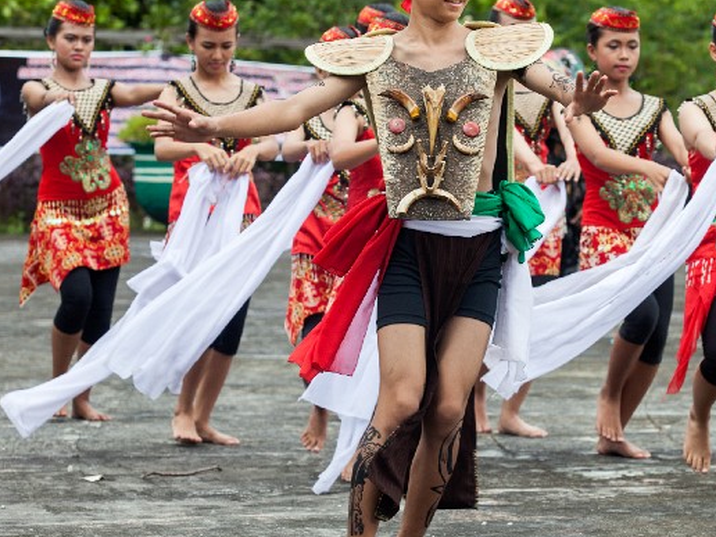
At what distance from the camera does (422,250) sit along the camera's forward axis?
9669 millimetres

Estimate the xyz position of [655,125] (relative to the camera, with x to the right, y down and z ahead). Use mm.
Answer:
(1345, -646, 14620)

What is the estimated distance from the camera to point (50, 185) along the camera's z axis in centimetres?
1581

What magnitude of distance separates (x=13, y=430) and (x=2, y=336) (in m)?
6.68

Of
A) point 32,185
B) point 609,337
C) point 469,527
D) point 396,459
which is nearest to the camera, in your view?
point 396,459

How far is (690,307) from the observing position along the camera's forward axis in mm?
13172

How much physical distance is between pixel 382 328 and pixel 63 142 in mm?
6455

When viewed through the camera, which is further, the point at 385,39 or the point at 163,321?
the point at 163,321

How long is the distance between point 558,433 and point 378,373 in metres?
4.02

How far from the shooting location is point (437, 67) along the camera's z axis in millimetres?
9647

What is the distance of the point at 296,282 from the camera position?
1444 cm

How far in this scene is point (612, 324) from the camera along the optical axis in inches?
528

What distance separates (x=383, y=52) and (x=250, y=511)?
2698 mm

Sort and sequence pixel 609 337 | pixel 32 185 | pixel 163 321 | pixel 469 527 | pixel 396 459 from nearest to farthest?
pixel 396 459 < pixel 469 527 < pixel 163 321 < pixel 609 337 < pixel 32 185

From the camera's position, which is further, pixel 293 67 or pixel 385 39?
pixel 293 67

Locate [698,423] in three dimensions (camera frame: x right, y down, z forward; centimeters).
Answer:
(142, 65, 1346)

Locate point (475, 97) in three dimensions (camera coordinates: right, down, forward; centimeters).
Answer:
(35, -51, 960)

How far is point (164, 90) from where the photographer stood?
1502 centimetres

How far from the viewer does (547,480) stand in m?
13.0

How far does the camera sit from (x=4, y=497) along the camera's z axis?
40.0 ft

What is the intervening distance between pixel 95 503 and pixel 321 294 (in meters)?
2.38

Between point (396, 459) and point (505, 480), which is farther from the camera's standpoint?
point (505, 480)

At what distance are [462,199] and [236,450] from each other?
193 inches
